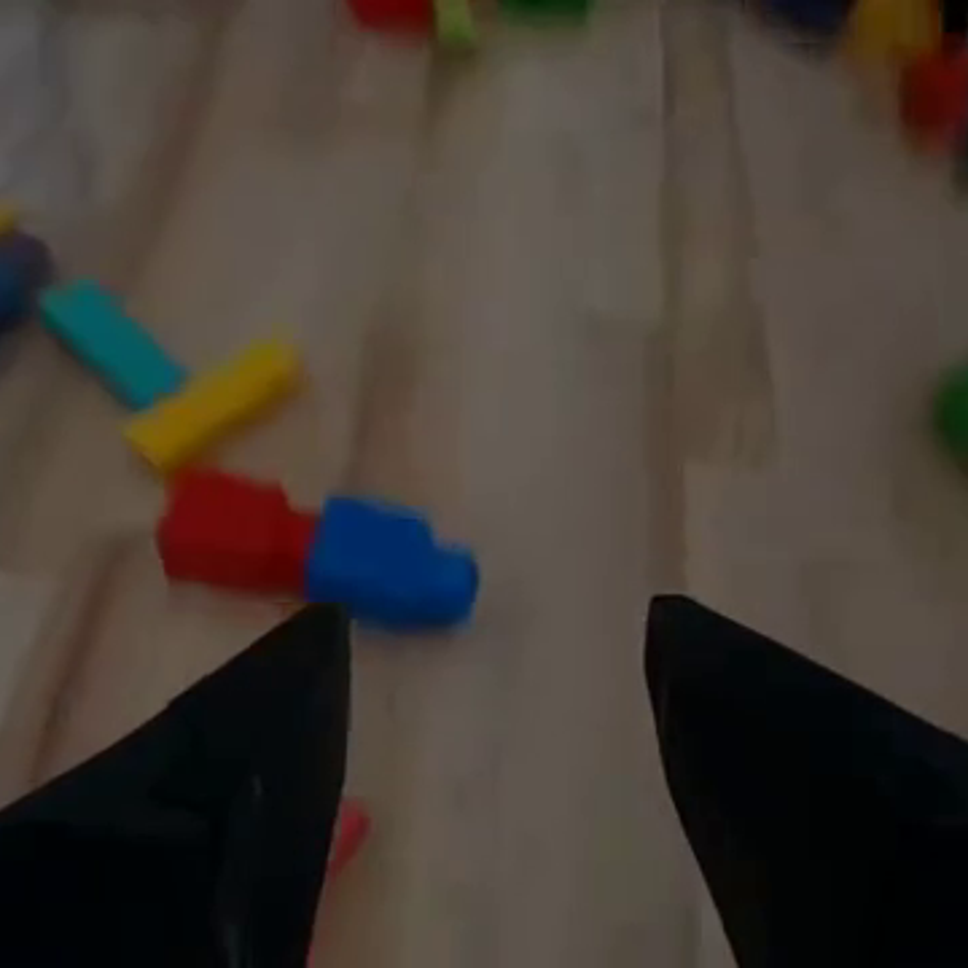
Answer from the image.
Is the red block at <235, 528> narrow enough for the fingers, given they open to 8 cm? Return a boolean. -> true
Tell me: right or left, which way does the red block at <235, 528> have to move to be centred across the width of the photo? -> right
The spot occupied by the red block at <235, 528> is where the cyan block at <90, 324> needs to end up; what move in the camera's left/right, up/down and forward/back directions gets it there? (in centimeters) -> right: 7.5 cm / down: 8.2 cm / back: 6.4 cm
